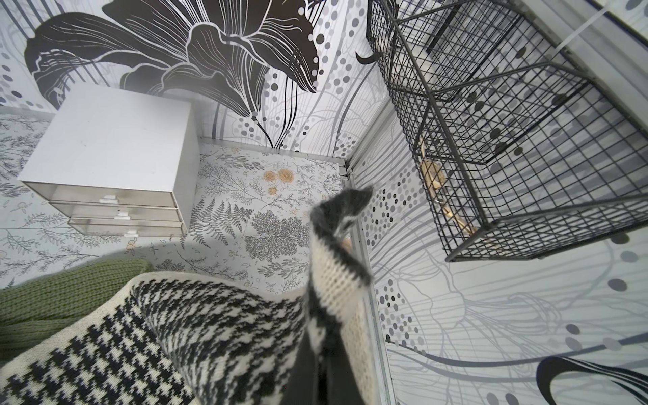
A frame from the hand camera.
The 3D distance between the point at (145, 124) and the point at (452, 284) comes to 53.8 cm.
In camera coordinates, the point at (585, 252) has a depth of 23.1 cm.
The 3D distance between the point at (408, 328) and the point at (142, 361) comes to 43.1 cm.
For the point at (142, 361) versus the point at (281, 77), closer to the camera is the point at (142, 361).
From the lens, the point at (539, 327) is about 26.2 cm away.
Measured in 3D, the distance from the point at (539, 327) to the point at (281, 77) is 53.7 cm.
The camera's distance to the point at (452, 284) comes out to 37.0 cm.
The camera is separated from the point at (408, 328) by 45.2 cm.
